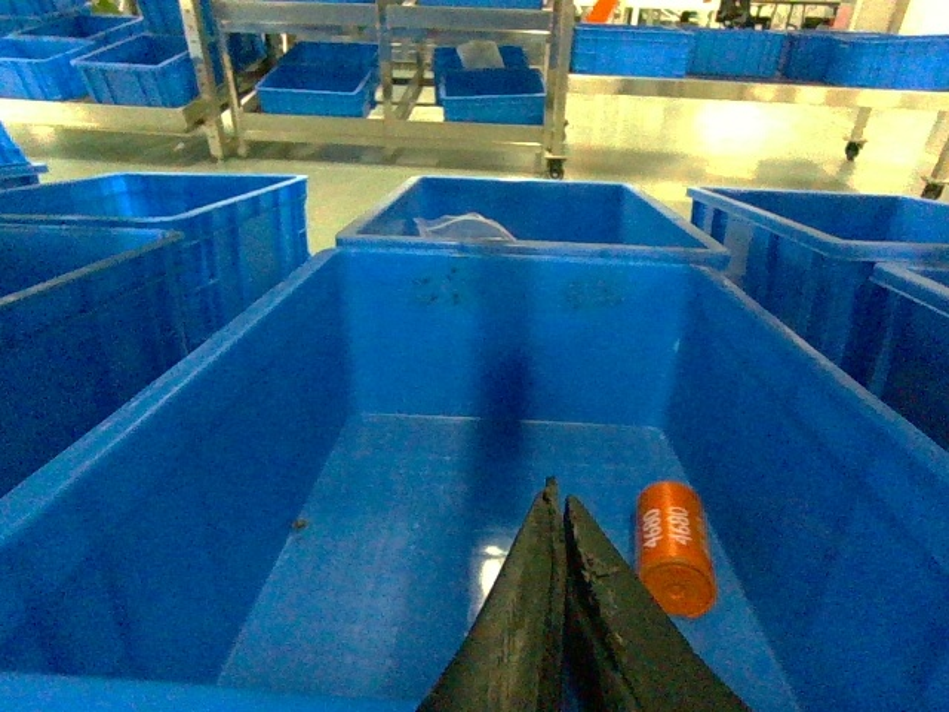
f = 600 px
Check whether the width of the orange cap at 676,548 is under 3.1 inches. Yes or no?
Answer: yes
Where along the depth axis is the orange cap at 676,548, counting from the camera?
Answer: 0.347 meters
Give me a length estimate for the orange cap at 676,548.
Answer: 0.085 meters
